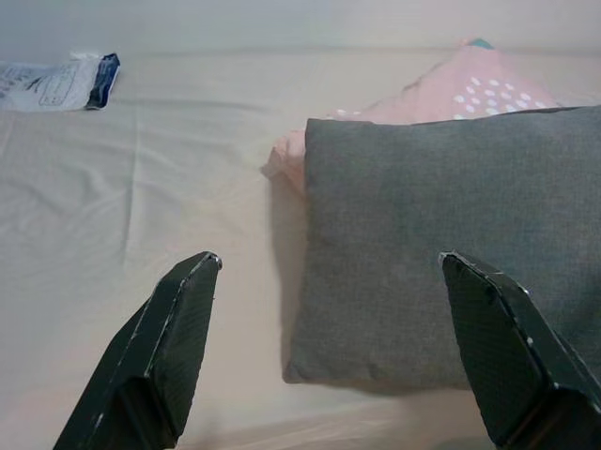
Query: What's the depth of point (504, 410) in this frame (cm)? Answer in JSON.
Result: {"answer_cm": 7.7}
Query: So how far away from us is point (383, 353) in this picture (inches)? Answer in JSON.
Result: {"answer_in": 13.0}
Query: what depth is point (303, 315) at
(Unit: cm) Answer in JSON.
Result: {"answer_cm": 38.8}
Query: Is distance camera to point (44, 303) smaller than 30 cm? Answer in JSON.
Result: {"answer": false}
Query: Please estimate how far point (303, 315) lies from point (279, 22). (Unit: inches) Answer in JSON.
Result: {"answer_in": 30.3}
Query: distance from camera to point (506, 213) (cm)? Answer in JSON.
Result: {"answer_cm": 29.6}
